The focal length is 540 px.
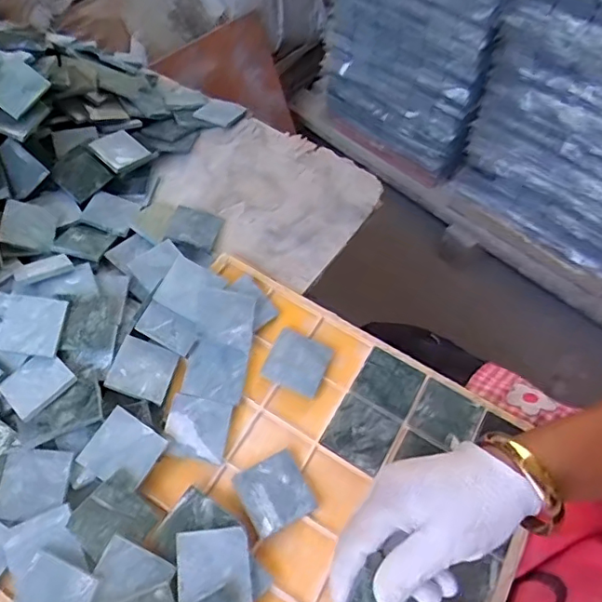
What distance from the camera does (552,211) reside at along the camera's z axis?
103.5cm

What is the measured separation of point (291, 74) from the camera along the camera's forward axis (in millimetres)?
1347

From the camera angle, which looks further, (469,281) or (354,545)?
(469,281)

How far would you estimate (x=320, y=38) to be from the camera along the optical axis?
1282mm

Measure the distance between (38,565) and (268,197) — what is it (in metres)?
0.391

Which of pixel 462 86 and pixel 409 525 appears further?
pixel 462 86

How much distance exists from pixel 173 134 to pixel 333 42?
729 mm

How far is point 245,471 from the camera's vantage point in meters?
0.420

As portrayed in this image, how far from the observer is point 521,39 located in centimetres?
90.3

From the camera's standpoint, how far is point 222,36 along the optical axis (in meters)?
1.055

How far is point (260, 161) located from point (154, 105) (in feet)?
0.494

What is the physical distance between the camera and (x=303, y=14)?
127.9 cm

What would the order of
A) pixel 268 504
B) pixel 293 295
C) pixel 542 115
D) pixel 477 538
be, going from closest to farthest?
pixel 477 538
pixel 268 504
pixel 293 295
pixel 542 115

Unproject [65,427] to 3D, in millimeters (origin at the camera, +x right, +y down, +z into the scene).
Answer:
(-178, 95, 397)

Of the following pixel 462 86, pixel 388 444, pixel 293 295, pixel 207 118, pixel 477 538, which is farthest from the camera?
pixel 462 86

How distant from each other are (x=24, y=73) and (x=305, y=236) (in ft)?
1.002

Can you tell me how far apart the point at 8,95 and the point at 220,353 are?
307 mm

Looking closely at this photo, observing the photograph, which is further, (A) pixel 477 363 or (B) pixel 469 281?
(B) pixel 469 281

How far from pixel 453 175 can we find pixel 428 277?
8.77 inches

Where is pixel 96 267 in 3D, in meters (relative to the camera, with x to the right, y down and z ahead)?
(-0.192, -0.031, 0.492)

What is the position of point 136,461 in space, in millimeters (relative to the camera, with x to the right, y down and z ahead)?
(-123, 119, 397)

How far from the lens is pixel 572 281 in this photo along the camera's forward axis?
106.8 cm

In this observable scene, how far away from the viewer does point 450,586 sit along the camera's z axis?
13.27 inches
